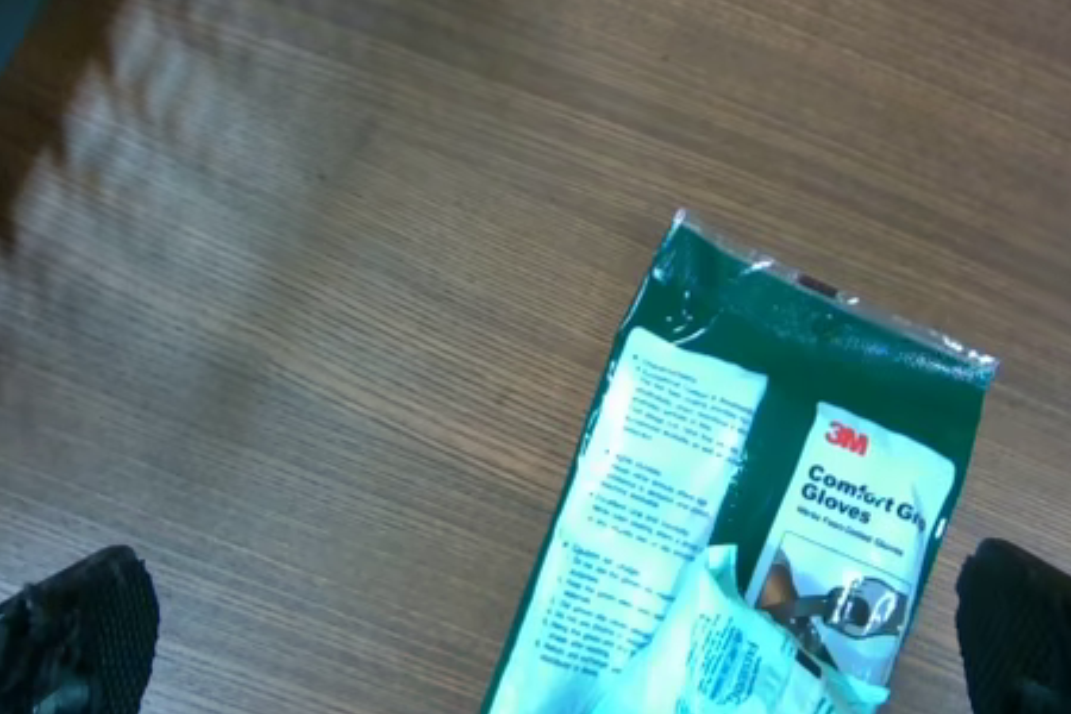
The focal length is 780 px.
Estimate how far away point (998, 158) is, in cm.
31.1
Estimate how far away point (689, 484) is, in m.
0.262
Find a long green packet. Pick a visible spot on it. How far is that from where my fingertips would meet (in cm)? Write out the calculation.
Where the fingertips would meet: pixel (552, 589), depth ≈ 9.5 cm
Long green packet: pixel (777, 443), depth ≈ 26.8 cm
Forward = object depth − fingertip depth = 26.8 − 9.5 = 17.3 cm
Right of the fingertips ≈ 7.6 cm
Down from the fingertips ≈ 1.1 cm
Distance = √(forward² + right² + down²) = √(17.3² + 7.6² + 1.1²) = 18.9 cm
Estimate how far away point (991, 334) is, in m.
0.298
